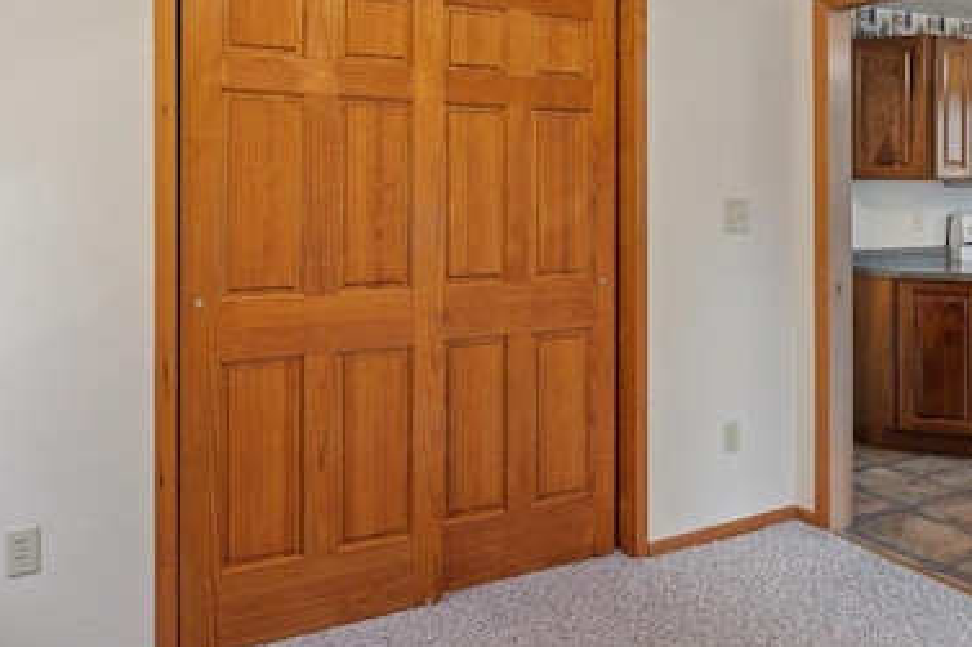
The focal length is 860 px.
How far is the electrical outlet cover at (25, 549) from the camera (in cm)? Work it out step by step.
Endpoints: (23, 527), (23, 577)
Physical span: about 12.6 cm
Apparent span = 577 - 527 = 50 px
Distance = focal length * physical span / apparent span = 860 * 12.6 / 50 = 216.7 cm
